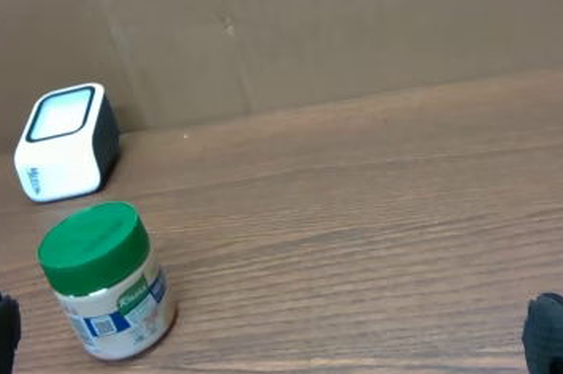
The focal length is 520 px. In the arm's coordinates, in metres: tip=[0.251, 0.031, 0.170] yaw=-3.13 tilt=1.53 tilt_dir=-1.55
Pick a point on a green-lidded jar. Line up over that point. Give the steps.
Green-lidded jar: pixel (97, 257)
Spot straight below the gripper: below the image
Error right in the image ≈ -0.136 m
Error up in the image ≈ 0.166 m
Image right, in the arm's axes = (cos(yaw), sin(yaw)) = (cos(-3.13), sin(-3.13)) = (-1.000, -0.012)
Image up, in the arm's axes = (-sin(yaw), cos(yaw)) = (0.012, -1.000)
Move = error right × image right + error up × image up = -0.136 × (-1.000, -0.012) + 0.166 × (0.012, -1.000) = (0.138, -0.164) m
Target = tip + move = (0.251, 0.031) + (0.138, -0.164) = (0.389, -0.133) m
Length of the move = √(0.138² + (-0.164)²) = 0.214 m
Already lined up (within 0.02 m)? 0.214 ≥ 0.02, so no
